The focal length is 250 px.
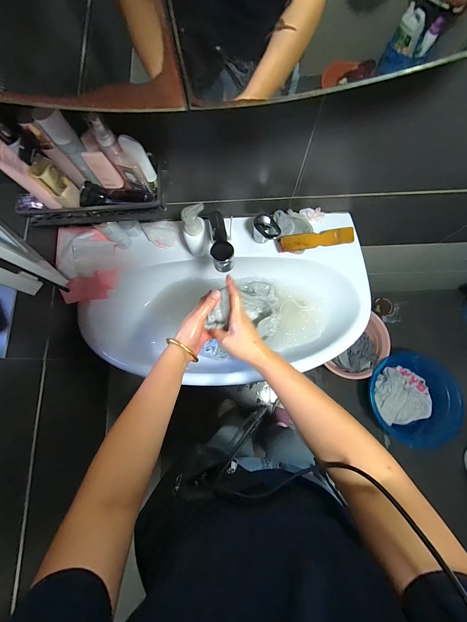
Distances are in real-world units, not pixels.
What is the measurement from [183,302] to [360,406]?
1090 millimetres

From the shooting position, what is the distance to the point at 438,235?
0.898 metres

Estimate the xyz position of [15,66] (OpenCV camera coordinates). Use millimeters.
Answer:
(-403, -453, 454)

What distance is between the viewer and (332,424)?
0.332 m

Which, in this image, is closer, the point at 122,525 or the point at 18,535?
the point at 122,525

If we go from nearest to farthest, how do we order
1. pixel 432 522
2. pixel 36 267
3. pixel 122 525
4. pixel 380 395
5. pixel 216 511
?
1. pixel 432 522
2. pixel 122 525
3. pixel 216 511
4. pixel 36 267
5. pixel 380 395

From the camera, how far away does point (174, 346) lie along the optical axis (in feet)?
1.343

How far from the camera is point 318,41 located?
155.1cm

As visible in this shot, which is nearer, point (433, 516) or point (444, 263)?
point (433, 516)

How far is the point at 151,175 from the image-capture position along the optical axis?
481 millimetres

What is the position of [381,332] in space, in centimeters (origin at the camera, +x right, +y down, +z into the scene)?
(77.3, 11.4, 128.2)

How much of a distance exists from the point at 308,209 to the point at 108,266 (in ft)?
1.836

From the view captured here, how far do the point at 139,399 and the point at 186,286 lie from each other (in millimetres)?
438

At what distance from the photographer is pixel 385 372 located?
1.307 metres

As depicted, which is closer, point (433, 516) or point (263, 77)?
point (433, 516)

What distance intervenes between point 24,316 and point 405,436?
1.668 metres

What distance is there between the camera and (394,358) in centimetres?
135.3

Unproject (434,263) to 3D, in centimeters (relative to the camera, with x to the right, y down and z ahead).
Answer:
(111.1, -26.3, 135.7)

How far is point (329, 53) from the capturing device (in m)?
1.637

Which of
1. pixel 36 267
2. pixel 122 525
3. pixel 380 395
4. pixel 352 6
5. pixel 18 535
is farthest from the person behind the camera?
pixel 352 6

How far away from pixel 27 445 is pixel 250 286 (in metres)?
0.643

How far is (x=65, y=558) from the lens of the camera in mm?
243

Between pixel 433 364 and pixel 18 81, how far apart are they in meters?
1.788
